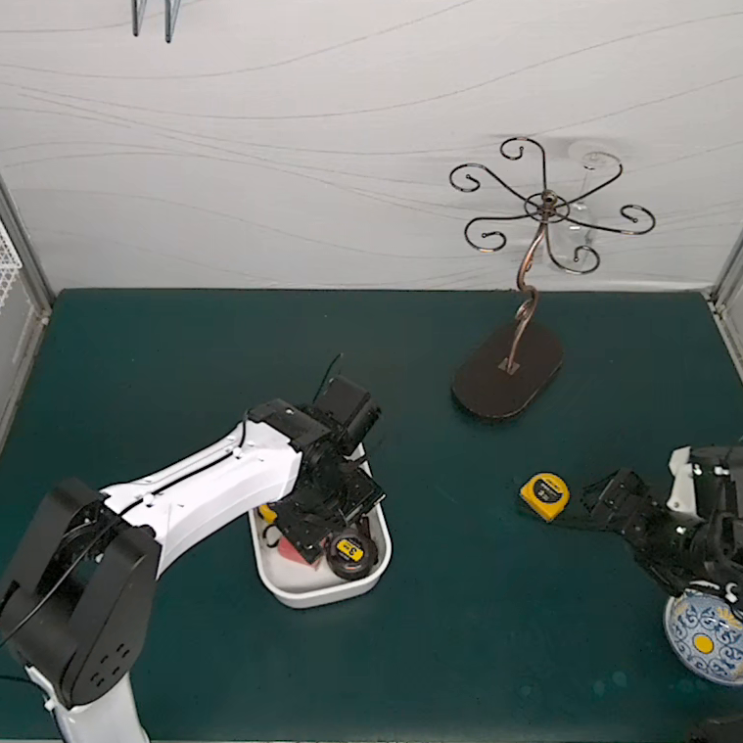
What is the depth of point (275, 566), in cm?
91.3
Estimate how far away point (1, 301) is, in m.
0.778
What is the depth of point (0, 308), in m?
0.772
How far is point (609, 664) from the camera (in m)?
0.839
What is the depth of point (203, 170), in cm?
106.7
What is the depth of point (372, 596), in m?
0.887
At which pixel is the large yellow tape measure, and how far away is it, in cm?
(544, 492), 96.9 cm
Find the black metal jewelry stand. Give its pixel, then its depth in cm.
(508, 375), 111.0 cm
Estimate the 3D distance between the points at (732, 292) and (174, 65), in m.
0.981
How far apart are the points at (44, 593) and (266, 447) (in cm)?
20.3
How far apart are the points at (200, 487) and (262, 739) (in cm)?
42.1
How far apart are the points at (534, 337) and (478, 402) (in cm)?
12.8
